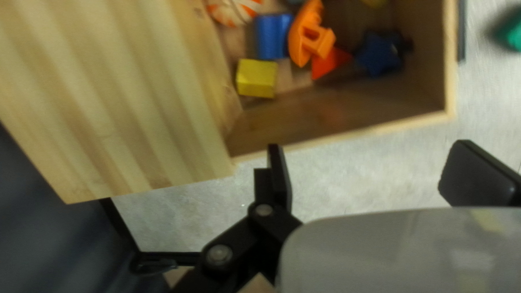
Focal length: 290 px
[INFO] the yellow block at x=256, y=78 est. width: 0.042m
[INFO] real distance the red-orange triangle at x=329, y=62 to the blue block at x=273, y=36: 0.063m
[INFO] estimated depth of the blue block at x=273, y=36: 0.280m
